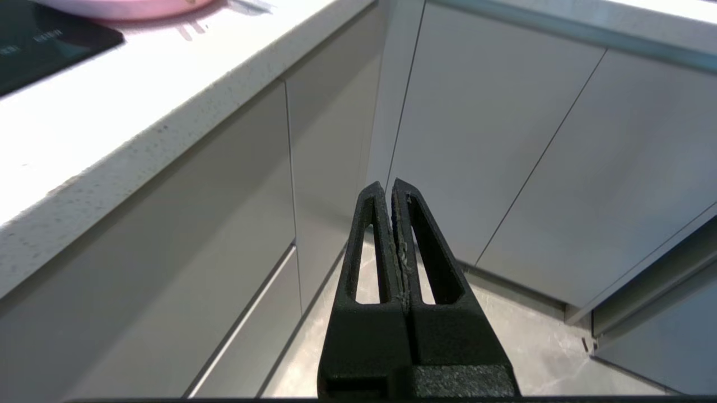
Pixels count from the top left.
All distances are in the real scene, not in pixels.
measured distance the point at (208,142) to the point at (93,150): 12 cm.
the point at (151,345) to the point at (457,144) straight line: 69 cm.
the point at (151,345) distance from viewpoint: 38 cm.
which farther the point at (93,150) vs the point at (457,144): The point at (457,144).
